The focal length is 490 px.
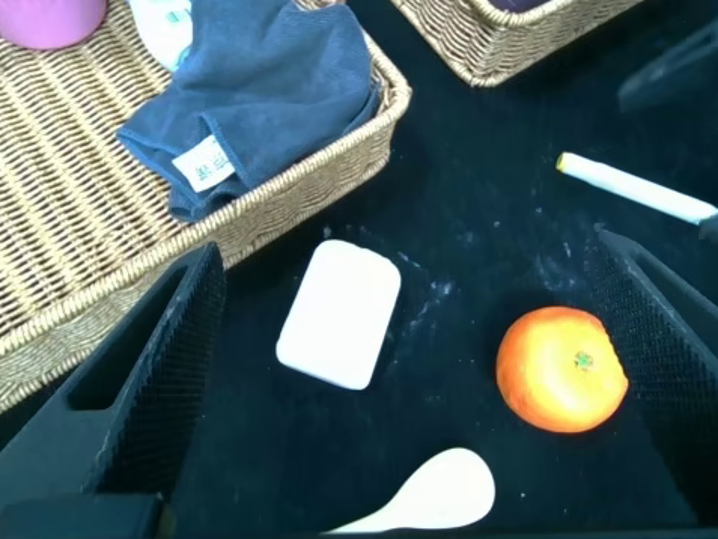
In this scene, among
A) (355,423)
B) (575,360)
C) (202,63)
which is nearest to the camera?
(575,360)

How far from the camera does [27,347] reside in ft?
0.771

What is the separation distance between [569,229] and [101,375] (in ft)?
1.156

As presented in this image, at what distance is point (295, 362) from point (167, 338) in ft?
0.667

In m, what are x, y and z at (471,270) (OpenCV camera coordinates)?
(0.080, 0.001, 0.343)

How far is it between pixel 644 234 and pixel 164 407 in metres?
0.389

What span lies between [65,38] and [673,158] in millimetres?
483

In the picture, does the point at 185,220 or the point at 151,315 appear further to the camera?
the point at 185,220

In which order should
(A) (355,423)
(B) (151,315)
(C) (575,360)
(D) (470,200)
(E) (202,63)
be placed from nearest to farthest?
(B) (151,315) < (C) (575,360) < (A) (355,423) < (E) (202,63) < (D) (470,200)

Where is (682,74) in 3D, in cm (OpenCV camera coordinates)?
(18.0, -10.8, 26.6)

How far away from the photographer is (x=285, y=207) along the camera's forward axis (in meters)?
0.302

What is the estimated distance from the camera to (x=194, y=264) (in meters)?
0.104

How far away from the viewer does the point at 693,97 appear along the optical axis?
43.1 centimetres

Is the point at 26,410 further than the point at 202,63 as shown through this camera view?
No

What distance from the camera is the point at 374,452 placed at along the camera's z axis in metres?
0.291

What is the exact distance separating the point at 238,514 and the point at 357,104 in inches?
9.85

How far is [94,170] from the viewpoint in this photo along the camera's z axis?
1.065 ft

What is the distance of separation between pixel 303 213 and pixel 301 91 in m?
0.078

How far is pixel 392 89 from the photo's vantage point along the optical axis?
1.011 ft

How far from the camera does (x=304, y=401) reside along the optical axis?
297 millimetres

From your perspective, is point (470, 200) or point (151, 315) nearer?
point (151, 315)

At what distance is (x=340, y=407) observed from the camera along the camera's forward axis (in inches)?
11.73

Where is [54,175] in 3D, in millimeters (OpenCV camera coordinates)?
(-200, -62, 320)
